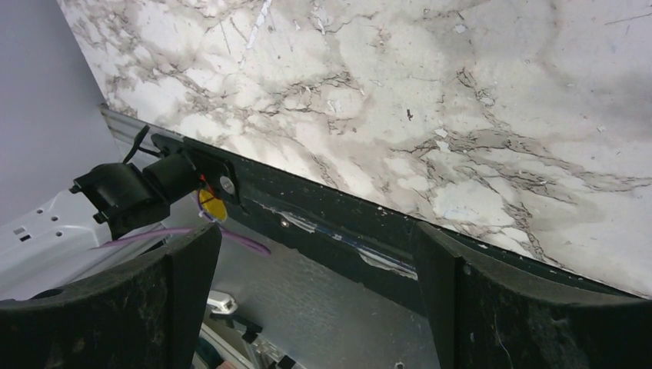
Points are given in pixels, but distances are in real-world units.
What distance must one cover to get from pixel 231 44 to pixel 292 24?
0.09 m

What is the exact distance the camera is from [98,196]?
390mm

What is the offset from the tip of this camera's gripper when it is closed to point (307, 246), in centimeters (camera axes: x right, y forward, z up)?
(-1.9, 27.1, -5.7)

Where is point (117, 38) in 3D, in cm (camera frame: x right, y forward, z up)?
(-28.9, 45.1, 20.4)

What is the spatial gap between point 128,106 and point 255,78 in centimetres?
34.8

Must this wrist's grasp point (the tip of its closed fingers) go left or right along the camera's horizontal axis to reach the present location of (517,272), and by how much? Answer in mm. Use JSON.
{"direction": "right", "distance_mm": 57}

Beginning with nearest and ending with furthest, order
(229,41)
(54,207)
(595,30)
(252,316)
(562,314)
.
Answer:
1. (562,314)
2. (595,30)
3. (229,41)
4. (54,207)
5. (252,316)

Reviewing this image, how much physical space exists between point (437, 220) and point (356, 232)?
101 millimetres

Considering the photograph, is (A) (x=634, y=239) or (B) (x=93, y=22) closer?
(A) (x=634, y=239)

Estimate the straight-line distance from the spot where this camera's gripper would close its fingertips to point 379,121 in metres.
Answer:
0.14

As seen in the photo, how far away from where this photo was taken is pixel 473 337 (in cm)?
8.9

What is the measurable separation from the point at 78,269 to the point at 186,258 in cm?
74.2

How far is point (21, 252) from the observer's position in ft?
1.09

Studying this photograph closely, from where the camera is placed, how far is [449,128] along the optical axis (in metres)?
0.23

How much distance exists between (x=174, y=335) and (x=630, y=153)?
227 millimetres

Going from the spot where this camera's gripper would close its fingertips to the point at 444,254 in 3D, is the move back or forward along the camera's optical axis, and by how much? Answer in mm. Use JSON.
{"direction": "back", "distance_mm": 40}

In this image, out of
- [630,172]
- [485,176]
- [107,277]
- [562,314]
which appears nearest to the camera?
[562,314]

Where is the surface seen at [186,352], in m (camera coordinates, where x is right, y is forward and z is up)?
(-0.049, 0.113, -0.057)

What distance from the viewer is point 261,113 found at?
344mm

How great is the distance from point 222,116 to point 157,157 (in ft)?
0.81

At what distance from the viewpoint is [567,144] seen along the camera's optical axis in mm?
188

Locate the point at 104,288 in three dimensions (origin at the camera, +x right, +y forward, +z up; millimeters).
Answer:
(-52, 76, -23)

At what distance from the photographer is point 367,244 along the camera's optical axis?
350 mm

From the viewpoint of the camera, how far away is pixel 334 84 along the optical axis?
0.27m

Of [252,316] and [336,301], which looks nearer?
[336,301]

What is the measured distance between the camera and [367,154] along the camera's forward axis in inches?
11.21

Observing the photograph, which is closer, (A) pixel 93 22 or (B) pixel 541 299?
(B) pixel 541 299
